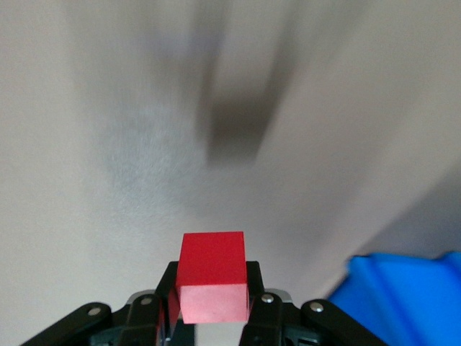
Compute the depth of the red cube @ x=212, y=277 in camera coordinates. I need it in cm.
Approximately 13.6 cm
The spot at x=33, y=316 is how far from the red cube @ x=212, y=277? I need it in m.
Approximately 0.311 m
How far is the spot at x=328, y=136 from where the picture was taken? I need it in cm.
Approximately 21.0 cm
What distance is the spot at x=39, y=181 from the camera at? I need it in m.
Approximately 0.207 m
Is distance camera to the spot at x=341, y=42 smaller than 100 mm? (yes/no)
No
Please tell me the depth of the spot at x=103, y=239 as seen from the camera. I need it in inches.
Approximately 9.9 in
